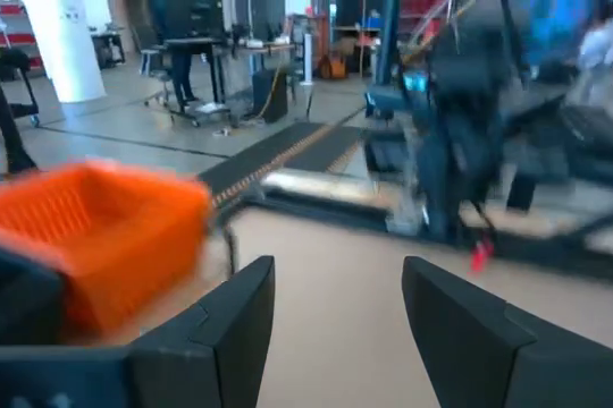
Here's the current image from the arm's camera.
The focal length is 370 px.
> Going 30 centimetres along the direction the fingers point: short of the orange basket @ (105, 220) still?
nope
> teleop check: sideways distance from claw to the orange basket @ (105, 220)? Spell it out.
left nineteen centimetres
